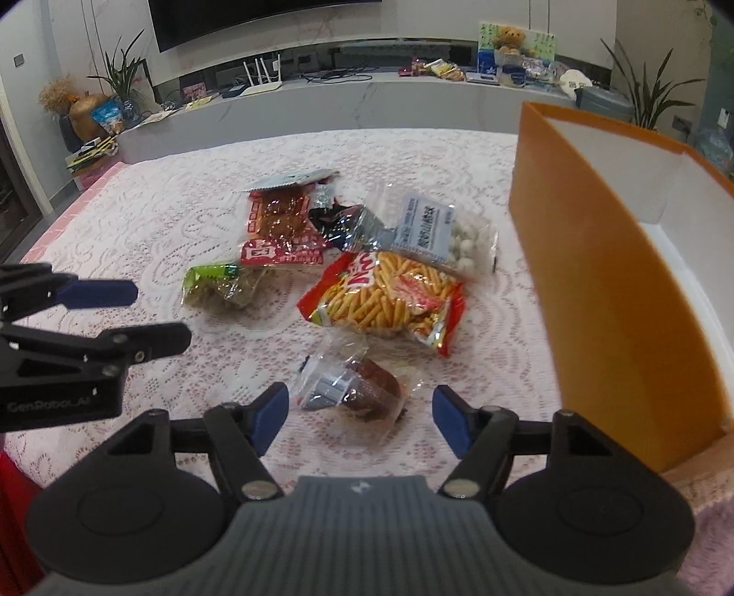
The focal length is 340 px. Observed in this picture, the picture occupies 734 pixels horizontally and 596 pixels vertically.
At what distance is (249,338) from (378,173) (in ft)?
0.83

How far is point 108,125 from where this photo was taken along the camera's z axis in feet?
4.58

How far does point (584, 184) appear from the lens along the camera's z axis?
0.486 feet

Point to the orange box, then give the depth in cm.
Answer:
(610, 293), 13.0 cm

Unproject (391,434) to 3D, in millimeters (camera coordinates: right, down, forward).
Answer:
(16, 68, 181)

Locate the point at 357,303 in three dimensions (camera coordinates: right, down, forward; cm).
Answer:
(-0.3, -0.5, 19.3)

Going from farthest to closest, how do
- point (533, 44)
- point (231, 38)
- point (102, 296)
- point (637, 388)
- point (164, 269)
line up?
point (231, 38), point (533, 44), point (164, 269), point (102, 296), point (637, 388)

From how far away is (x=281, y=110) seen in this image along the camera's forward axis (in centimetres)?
133.7

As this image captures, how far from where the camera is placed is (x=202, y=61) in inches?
52.77

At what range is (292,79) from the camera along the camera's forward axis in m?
1.38

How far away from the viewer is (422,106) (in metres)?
1.26

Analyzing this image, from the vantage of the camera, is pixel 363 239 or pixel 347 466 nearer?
pixel 347 466

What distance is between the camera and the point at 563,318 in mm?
187

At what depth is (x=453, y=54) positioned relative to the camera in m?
1.28

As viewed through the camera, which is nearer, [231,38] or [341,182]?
[341,182]

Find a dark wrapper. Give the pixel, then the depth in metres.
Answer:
(334, 220), 0.260 metres

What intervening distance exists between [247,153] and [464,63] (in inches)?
56.37

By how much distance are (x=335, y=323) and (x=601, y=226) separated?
154mm

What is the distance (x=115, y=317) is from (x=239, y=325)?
0.476ft

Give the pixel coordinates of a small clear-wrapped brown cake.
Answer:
(362,390)
